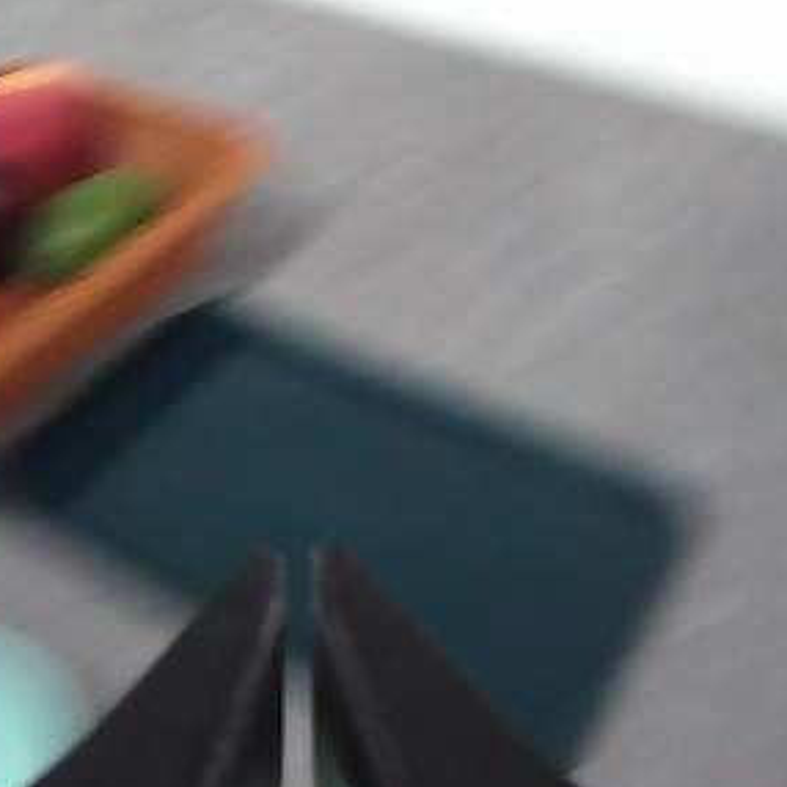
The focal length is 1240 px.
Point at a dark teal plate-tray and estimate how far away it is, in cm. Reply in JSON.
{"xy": [229, 438], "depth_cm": 55.5}
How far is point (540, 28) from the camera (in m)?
0.867
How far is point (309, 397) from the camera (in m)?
0.579
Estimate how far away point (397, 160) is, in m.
0.759
